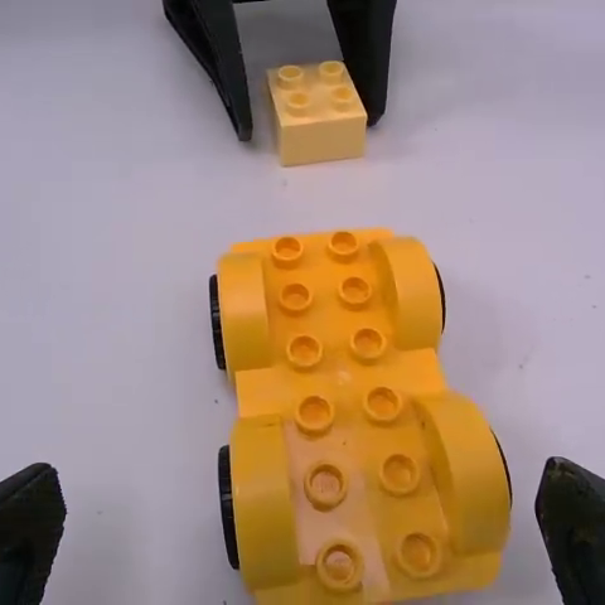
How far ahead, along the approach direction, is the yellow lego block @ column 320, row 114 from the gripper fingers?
Still 4.8 inches.
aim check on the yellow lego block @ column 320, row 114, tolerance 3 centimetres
no
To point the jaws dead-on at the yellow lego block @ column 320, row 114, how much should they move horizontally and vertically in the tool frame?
Move the gripper 0.3 inches right and 2.3 inches up.
